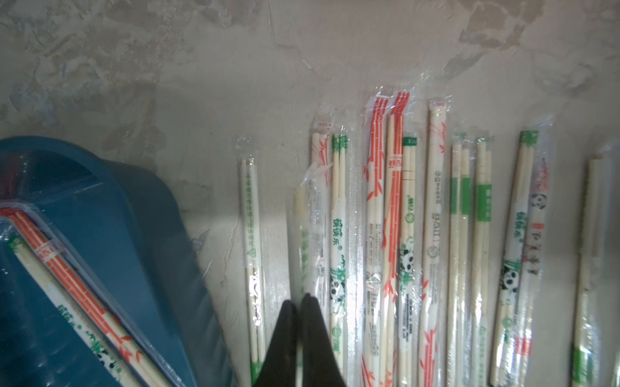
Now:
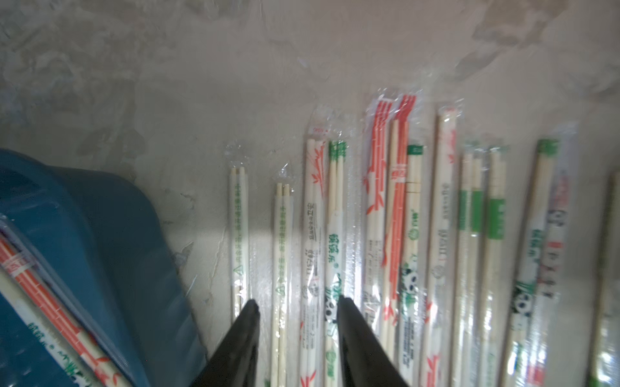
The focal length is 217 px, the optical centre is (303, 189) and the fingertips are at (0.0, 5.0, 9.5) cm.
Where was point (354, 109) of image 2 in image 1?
[354, 105]
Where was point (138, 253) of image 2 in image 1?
[164, 235]
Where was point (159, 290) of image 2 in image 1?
[181, 272]
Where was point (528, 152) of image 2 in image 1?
[511, 142]
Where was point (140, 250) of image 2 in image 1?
[166, 232]
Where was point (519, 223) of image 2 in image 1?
[505, 208]
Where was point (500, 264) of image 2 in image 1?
[488, 244]
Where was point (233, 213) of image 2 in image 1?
[245, 201]
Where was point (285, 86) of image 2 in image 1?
[292, 86]
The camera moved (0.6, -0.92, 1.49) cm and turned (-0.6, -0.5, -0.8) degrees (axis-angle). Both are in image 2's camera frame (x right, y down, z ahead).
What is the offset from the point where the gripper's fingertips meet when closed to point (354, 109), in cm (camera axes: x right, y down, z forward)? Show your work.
Match in image 1: (354, 105)
Lens distortion: small
With the camera's turn undone = (354, 105) rotated by (0.6, 0.5, 0.8) degrees = (357, 103)
Shift in y = 103 - 109 = -6 px, too small to triangulate
Depth ≈ 14.4 cm
Right of the camera ≈ 3.4 cm
Down from the camera ≈ -5.0 cm
Offset = (right, down, depth) - fingertips = (3.4, -5.0, 14.4) - (0.0, 5.0, 9.5) = (3.4, -10.0, 4.9) cm
Is that point where the fingertips would close? no
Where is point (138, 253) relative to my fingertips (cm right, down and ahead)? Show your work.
Match in image 1: (164, 235)
Lens distortion: small
With the camera's turn undone = (164, 235) rotated by (0.6, 0.5, 0.8) degrees = (166, 230)
Shift in x = 166 - 138 = 28 px
Pixels from centre = 166 - 303 = -137 px
Depth = (focal length * move right - pixels from centre * move ahead) / shift = (217 * 0.6 - (-137) * 1.49) / 28 = (130.2 - (-204.13)) / 28 = 334.33 / 28 = 11.9 cm
Right of the camera ≈ -9.0 cm
Down from the camera ≈ 3.3 cm
Offset = (right, down, depth) - fingertips = (-9.0, 3.3, 11.9) - (0.0, 5.0, 9.5) = (-9.0, -1.7, 2.4) cm
Is that point where the fingertips would close? no
